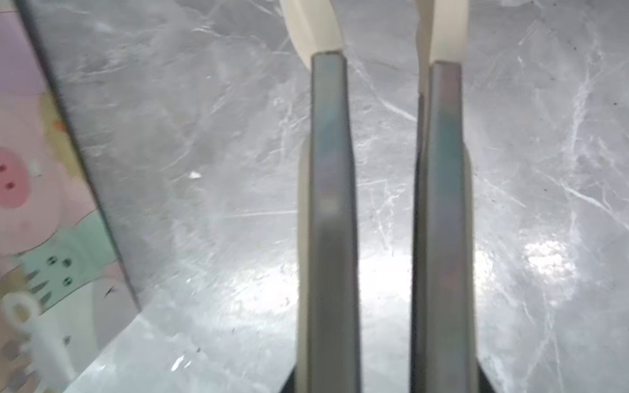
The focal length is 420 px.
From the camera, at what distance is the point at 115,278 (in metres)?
0.278

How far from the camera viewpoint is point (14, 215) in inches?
9.24

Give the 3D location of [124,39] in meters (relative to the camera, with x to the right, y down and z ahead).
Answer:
(-0.103, -0.083, 0.245)

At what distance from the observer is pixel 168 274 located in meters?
0.279

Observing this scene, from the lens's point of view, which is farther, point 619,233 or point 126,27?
point 126,27

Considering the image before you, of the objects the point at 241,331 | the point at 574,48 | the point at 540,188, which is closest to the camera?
the point at 574,48

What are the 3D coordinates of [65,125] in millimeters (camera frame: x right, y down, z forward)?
(-140, -41, 268)

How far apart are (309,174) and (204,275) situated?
20.9 centimetres

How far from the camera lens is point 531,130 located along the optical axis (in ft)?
0.638

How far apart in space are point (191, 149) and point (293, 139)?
0.200 feet

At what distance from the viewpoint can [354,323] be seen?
0.239ft

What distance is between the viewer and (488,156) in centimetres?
20.4

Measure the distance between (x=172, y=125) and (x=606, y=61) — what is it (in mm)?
230

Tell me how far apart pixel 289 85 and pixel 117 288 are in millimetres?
153

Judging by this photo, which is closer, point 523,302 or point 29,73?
point 523,302

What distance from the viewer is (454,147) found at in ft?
0.252

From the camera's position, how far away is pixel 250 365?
0.280 meters

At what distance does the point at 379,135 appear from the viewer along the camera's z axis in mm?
218

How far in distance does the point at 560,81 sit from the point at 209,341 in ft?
0.795

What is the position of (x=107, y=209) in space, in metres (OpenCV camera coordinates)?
(-0.119, 0.004, 0.278)

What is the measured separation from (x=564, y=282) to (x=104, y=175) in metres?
0.265

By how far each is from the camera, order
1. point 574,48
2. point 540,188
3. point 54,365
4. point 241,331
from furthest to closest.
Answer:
point 241,331, point 54,365, point 540,188, point 574,48

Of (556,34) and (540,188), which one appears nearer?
(556,34)
